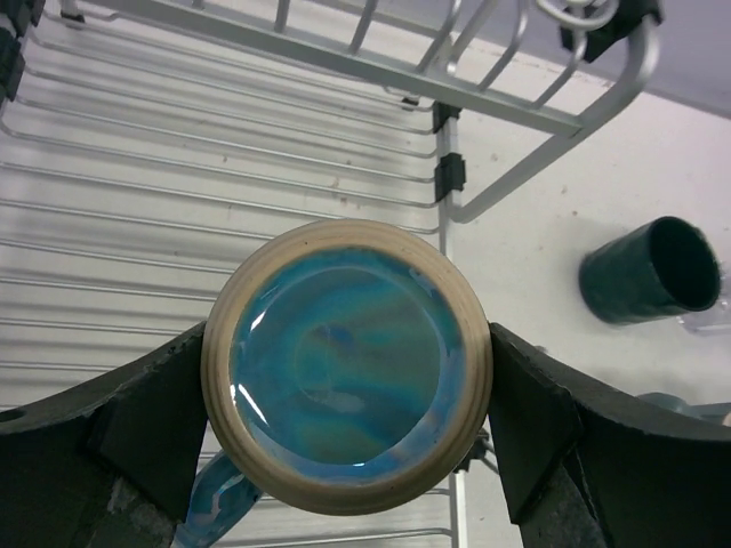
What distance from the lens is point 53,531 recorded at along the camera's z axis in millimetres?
70

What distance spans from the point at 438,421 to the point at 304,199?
29.0cm

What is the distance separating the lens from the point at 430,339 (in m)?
0.12

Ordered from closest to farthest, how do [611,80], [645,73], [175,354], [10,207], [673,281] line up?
[175,354], [645,73], [10,207], [673,281], [611,80]

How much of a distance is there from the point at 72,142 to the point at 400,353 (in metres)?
0.33

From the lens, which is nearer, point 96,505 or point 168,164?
point 96,505

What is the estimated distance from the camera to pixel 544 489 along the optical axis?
3.56 inches

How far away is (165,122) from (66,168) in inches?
3.14

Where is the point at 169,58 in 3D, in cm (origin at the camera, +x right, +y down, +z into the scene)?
(-17.2, -18.6, 37.4)

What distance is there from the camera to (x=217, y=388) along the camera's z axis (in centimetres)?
11.6

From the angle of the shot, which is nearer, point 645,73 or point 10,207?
point 645,73

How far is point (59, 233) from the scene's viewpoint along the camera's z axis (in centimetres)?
30.7

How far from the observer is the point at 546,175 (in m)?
0.48

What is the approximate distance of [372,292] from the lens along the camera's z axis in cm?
12.4

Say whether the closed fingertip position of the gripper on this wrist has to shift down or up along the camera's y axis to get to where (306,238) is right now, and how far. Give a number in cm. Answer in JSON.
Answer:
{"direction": "up", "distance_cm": 3.5}

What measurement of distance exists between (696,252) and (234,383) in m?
0.45

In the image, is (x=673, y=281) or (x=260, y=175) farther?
(x=673, y=281)

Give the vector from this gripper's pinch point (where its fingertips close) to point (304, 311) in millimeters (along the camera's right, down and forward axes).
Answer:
(-11, -15, -25)

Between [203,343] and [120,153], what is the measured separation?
11.03 inches

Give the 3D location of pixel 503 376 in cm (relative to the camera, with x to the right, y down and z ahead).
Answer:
(3.4, 2.6, 11.7)

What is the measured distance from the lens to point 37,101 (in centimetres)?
32.8

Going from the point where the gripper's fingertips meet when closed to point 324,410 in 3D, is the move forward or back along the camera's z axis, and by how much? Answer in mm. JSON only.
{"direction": "back", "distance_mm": 29}

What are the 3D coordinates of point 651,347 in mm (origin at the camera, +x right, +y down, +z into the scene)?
(290, 73, 459)

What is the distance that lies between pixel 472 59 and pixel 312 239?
46.2cm

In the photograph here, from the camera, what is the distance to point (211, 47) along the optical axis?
1.280ft

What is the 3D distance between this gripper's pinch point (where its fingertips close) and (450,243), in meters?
0.20

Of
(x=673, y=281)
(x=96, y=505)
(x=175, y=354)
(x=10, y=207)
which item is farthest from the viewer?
(x=673, y=281)
